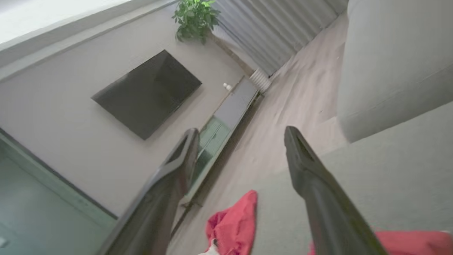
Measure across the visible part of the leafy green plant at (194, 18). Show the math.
Physical size ≈ 75.3 cm
Edge pixels: (179, 40), (207, 1)
Size in the image = √((207 - 179)² + (40 - 1)²) = 48 px
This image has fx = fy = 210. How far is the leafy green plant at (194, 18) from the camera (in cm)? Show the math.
Distance = focal length × physical size / size in the image = 210 × 75.3 / 48 = 329.4 cm
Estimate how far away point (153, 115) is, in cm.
250.9
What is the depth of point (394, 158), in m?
0.32
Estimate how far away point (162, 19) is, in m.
3.29
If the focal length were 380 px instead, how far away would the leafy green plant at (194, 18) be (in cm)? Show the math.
Distance = focal length × physical size / size in the image = 380 × 75.3 / 48 = 596.1 cm
